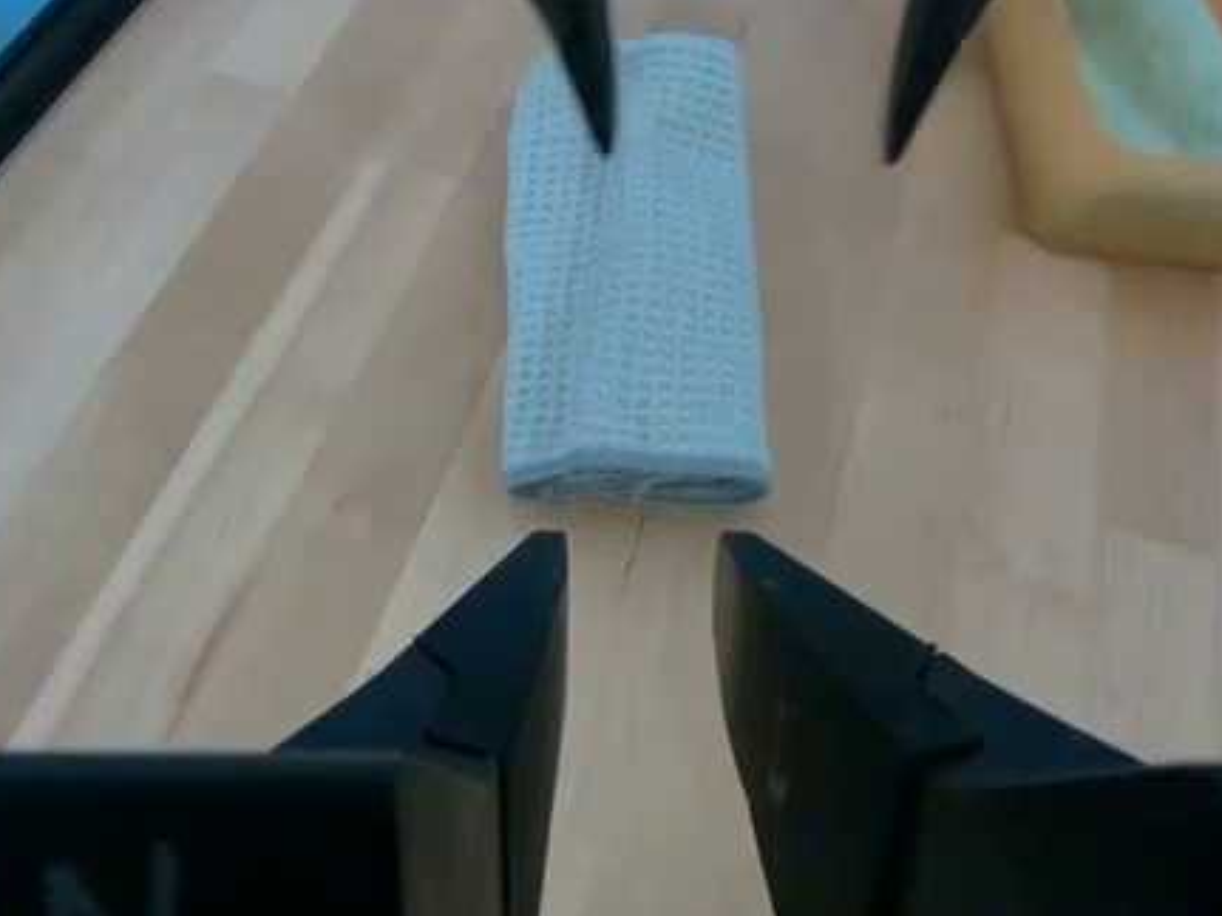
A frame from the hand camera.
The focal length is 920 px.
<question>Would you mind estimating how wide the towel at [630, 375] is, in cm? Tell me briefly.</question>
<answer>I'd estimate 9.9 cm.</answer>
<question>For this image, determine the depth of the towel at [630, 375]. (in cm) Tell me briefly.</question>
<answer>It's roughly 33.4 cm from the lens.</answer>
